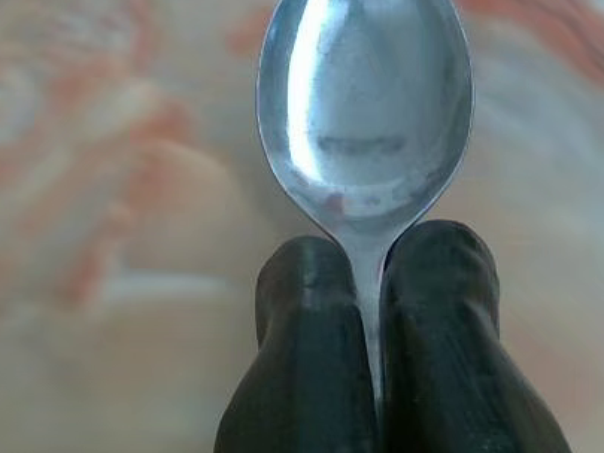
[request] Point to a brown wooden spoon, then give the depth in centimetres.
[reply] No brown wooden spoon in view, so I can't say.
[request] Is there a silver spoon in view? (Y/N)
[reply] Y
